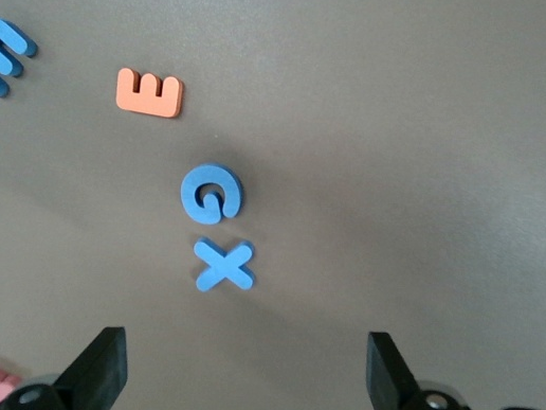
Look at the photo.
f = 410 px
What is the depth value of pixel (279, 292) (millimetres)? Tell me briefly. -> Somewhere near 236 mm.
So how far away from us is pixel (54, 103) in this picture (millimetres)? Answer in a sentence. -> I'd estimate 217 mm.
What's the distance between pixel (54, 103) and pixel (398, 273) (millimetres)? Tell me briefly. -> Just about 209 mm.
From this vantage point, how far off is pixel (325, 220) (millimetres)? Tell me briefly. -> Estimated at 223 mm.
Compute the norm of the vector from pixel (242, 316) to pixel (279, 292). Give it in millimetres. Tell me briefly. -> About 27 mm.
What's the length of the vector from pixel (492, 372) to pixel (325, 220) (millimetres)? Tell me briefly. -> Straight line: 135 mm.
